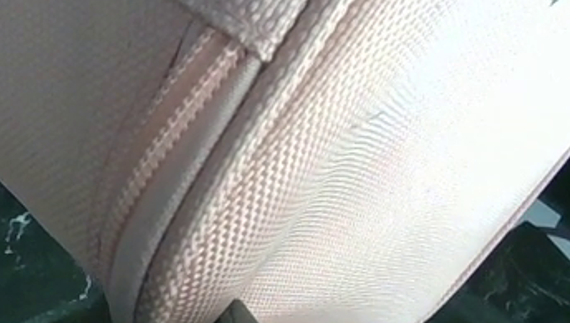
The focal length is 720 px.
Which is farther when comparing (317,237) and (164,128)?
(317,237)

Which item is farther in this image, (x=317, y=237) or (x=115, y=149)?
(x=317, y=237)

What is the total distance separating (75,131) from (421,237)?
0.115 meters

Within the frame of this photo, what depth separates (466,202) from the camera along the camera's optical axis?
8.14 inches

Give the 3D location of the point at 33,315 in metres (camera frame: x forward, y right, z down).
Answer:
(0.260, -0.095, 0.058)

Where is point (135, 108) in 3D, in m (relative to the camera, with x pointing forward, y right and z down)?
(0.103, -0.022, -0.008)

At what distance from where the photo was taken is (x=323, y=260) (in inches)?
6.19

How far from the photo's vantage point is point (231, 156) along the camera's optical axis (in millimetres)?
100

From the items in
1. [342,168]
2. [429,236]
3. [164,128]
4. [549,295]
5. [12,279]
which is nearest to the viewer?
[164,128]

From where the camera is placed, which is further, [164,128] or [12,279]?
[12,279]

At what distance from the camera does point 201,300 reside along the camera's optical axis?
4.62 inches

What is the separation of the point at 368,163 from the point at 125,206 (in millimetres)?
54

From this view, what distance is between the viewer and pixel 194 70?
98mm

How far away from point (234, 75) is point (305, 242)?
5.3 centimetres

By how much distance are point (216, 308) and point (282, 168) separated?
0.099 ft

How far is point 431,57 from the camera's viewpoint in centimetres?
13.1

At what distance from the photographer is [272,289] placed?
0.466 feet

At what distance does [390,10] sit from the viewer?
10.8 cm

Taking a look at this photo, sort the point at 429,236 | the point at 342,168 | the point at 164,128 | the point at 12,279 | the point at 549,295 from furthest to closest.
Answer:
the point at 549,295 → the point at 12,279 → the point at 429,236 → the point at 342,168 → the point at 164,128

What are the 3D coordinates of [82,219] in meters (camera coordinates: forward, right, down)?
(0.110, -0.032, 0.009)

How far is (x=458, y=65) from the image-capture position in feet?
0.472

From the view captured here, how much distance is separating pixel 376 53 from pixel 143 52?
36 mm

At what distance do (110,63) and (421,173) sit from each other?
0.285 feet
